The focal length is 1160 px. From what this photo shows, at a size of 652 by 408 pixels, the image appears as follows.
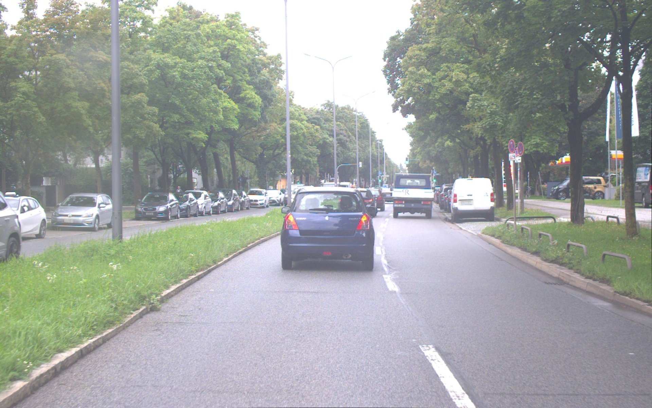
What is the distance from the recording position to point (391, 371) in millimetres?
9463

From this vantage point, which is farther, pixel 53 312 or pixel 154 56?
pixel 154 56

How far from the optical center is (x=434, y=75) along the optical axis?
5733 centimetres

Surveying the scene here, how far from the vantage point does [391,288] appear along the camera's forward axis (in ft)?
54.6

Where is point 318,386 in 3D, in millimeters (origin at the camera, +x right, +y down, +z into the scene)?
(-40, 1364, 8581)

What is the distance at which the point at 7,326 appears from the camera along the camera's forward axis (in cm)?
896

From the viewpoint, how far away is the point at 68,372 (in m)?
9.03

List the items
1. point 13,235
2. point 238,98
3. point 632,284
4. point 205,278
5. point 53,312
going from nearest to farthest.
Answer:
point 53,312
point 632,284
point 205,278
point 13,235
point 238,98

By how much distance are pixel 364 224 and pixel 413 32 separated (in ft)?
149

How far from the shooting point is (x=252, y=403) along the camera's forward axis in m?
7.90

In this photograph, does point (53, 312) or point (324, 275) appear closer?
point (53, 312)

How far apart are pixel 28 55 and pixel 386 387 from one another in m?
38.8

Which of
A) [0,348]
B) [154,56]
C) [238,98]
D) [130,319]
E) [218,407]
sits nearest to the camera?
[218,407]

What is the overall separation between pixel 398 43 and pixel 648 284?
5239cm

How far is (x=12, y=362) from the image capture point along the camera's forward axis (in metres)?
8.23

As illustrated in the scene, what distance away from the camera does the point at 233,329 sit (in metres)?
12.0

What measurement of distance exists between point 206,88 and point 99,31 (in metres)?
22.0

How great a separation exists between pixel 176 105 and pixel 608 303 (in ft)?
162

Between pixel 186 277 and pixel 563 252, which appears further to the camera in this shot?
pixel 563 252

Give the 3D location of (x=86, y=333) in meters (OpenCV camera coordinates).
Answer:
(-2.11, 1.17, 10.35)

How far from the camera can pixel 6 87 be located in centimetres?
4810

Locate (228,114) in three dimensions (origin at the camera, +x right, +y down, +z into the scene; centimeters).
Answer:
(-644, -567, 7809)

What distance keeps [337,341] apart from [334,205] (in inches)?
358
